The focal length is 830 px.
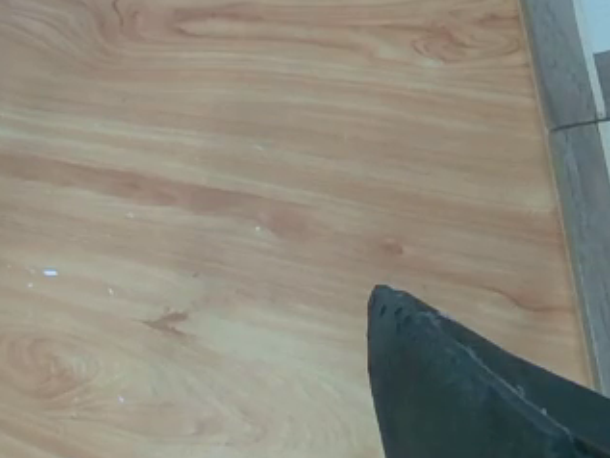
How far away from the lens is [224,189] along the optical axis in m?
0.410

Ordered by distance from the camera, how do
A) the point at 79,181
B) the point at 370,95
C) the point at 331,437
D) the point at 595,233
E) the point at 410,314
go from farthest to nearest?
the point at 79,181, the point at 370,95, the point at 331,437, the point at 595,233, the point at 410,314

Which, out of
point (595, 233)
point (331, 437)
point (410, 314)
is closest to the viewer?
point (410, 314)

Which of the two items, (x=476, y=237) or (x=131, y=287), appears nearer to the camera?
(x=476, y=237)

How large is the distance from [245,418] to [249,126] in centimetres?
14.2

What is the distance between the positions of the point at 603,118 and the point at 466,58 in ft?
0.234

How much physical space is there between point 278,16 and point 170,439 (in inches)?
8.54

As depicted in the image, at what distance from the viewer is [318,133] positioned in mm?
404

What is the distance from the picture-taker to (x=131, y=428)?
0.393 metres

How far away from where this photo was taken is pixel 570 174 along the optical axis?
34.9 centimetres

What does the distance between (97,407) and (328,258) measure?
0.442 feet

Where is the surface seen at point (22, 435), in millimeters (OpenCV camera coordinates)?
(-144, 106, 406)

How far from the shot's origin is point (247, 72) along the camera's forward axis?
0.421 m

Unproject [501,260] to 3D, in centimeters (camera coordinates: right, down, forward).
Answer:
(8.0, 1.3, 37.1)

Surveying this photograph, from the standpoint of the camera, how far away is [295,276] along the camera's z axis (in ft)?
1.283

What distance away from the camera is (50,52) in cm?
45.5

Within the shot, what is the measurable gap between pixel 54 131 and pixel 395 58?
18.6 cm

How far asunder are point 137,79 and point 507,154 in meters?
0.190

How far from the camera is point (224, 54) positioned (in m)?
0.427

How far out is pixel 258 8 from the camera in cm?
42.8

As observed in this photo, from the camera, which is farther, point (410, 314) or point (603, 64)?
point (603, 64)

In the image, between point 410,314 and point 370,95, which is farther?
point 370,95

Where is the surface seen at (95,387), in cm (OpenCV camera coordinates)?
(-10.5, 7.9, 40.3)
